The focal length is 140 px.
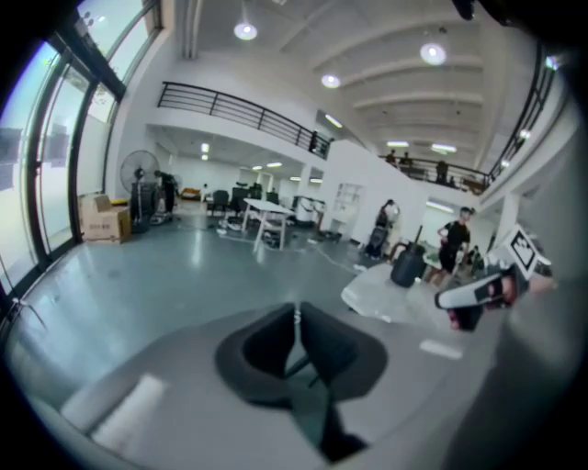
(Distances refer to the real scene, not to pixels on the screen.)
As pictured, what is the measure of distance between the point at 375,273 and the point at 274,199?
4128 mm

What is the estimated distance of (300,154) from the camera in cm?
460.4

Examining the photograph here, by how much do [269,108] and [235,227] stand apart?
159.15 inches

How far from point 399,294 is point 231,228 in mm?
3183

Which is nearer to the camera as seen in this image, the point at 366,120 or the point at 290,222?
the point at 290,222

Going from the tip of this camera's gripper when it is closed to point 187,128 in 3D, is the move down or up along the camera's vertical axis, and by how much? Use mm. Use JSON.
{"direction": "up", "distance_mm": 2851}

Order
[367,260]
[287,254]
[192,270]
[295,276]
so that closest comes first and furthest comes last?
[192,270] → [295,276] → [287,254] → [367,260]

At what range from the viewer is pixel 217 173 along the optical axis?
291.00 inches

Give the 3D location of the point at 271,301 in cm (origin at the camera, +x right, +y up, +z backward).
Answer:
(-23.2, -63.7, -125.0)

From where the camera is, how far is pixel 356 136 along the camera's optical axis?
5754 mm

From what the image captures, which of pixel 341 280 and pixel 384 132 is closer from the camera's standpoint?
pixel 341 280

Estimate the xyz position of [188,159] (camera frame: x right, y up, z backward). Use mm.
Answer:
(-6037, 4350, -6075)

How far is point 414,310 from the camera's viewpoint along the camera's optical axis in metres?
0.389

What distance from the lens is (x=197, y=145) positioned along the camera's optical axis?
4.149m

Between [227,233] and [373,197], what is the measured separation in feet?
13.664

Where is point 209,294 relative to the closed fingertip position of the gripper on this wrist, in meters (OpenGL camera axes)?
(-0.812, -0.497, -1.012)

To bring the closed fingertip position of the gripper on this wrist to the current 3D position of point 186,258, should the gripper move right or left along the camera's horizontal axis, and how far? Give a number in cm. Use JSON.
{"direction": "left", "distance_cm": 143.8}

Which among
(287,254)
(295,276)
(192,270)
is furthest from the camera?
(287,254)

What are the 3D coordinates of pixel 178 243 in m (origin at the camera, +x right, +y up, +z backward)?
(-1.844, -0.125, -1.801)

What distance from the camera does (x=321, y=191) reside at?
17.882 ft

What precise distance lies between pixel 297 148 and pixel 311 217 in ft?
8.443

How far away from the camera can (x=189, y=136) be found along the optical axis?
10.266ft

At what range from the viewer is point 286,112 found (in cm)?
384.7

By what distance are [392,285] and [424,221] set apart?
5.586 meters

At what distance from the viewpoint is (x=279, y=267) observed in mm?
1909

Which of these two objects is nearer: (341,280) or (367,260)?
(341,280)

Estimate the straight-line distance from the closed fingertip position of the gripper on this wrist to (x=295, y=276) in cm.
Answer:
172.9
